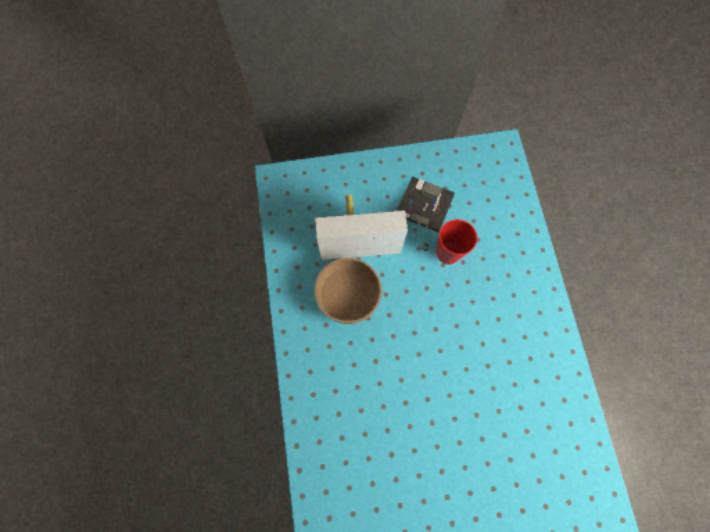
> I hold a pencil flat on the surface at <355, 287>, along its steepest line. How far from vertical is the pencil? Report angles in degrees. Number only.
90
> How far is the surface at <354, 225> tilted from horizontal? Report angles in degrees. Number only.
0
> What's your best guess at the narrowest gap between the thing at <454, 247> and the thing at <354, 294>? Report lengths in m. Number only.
0.143
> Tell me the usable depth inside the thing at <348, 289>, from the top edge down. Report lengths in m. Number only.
0.047
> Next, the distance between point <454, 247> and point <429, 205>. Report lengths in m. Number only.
0.115
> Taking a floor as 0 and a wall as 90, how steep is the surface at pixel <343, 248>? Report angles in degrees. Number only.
90
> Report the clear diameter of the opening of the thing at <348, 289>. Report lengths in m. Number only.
0.134
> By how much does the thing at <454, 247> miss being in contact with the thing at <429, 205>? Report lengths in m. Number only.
0.023
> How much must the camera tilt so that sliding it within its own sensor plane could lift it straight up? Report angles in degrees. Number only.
73
